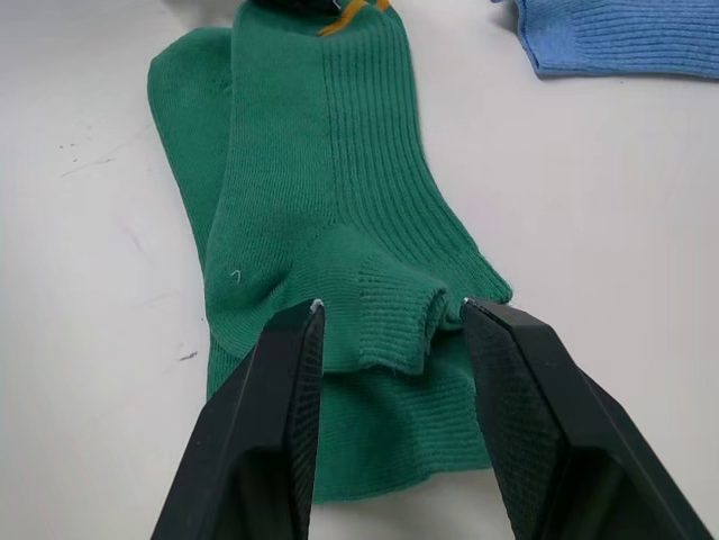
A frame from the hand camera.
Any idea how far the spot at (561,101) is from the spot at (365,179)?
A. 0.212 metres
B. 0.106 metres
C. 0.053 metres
B
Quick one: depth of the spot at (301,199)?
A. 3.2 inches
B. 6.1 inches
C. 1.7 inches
B
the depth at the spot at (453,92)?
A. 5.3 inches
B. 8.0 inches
B
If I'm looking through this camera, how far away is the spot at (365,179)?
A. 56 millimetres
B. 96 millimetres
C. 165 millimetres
C
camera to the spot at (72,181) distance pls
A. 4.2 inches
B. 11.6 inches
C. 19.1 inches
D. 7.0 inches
D
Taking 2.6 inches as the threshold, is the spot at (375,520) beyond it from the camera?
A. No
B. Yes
B
